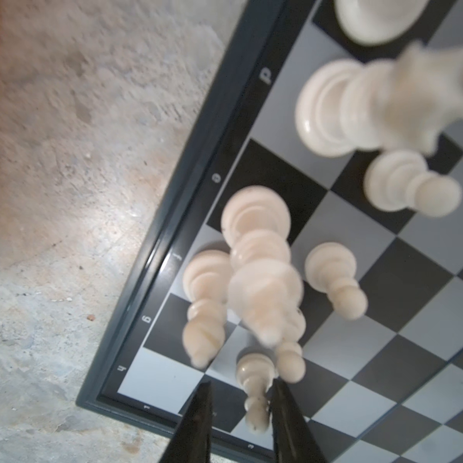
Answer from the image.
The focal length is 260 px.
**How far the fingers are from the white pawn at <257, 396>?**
roughly 0.7 cm

